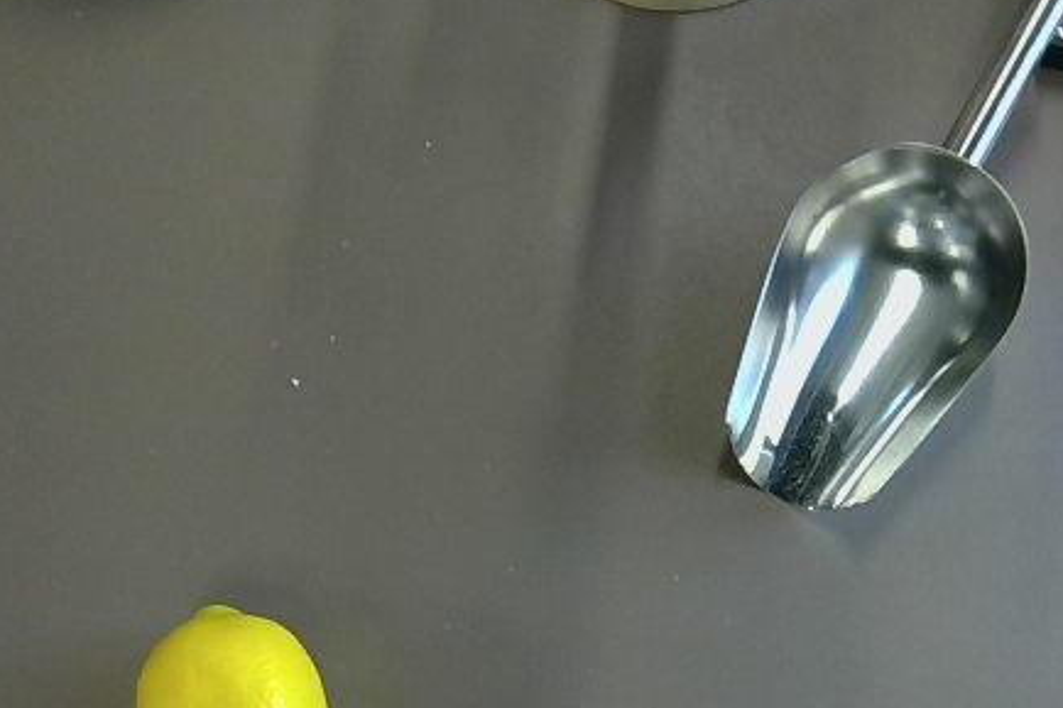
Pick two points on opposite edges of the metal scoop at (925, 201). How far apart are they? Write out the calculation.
Actual size ≈ 8.3 cm
Opposite edges: (862, 152), (1025, 278)
Apparent size = sqrt((1025 - 862)^2 + (278 - 152)^2) = 206 px
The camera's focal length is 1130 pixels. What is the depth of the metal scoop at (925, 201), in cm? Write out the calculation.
Depth = focal length * actual size / apparent size = 1130 * 8.3 / 206 = 45.5 cm
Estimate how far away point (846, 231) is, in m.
0.46
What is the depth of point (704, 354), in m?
0.48
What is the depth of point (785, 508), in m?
0.47
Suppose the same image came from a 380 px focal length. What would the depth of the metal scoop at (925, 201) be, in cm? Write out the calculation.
Depth = focal length * actual size / apparent size = 380 * 8.3 / 206 = 15.3 cm
